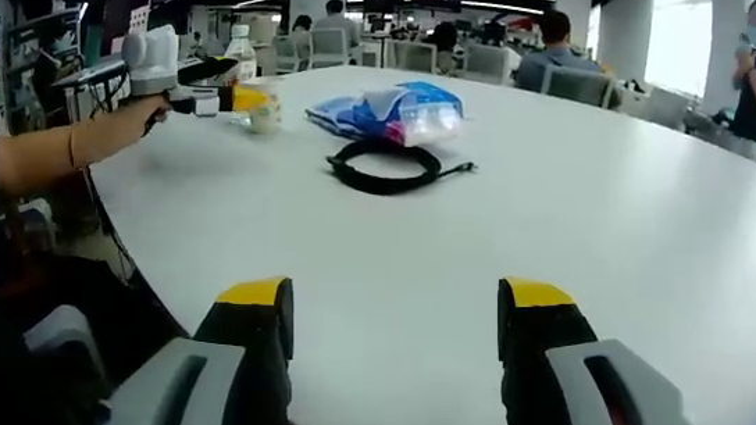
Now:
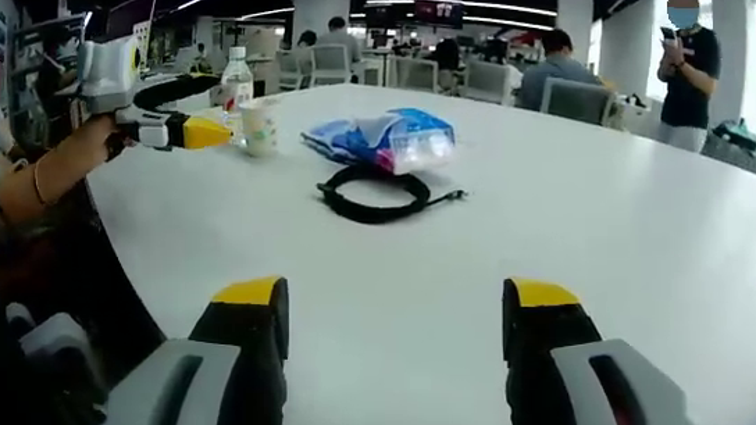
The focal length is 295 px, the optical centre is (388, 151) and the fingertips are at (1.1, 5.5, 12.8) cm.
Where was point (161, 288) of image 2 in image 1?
[169, 271]
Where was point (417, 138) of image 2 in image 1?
[427, 109]
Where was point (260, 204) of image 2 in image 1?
[267, 179]
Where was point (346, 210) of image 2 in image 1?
[356, 182]
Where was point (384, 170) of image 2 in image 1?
[393, 142]
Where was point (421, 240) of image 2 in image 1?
[431, 213]
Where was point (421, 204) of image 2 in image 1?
[432, 176]
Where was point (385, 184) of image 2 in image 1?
[394, 156]
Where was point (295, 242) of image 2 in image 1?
[304, 215]
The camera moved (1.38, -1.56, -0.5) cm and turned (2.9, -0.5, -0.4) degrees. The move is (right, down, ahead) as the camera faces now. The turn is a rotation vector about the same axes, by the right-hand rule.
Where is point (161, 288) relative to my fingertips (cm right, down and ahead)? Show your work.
Match in image 1: (169, 271)
Lens distortion: too large to triangulate
Depth by eye: about 17.0 cm
Right of the camera: about -18.8 cm
Down from the camera: about 11.4 cm
From the fingertips = (right, down, depth) - fingertips = (-18.8, 11.4, 17.0) - (1.1, 5.5, 12.8) = (-19.9, 5.9, 4.2) cm
Is that point where the fingertips would close? no
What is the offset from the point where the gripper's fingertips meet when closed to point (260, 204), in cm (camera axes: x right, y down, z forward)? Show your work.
Match in image 1: (267, 179)
Lens distortion: too large to triangulate
Depth by eye: about 31.8 cm
Right of the camera: about -15.0 cm
Down from the camera: about 6.3 cm
From the fingertips = (right, down, depth) - fingertips = (-15.0, 6.3, 31.8) - (1.1, 5.5, 12.8) = (-16.1, 0.8, 19.0) cm
Is that point where the fingertips would close? no
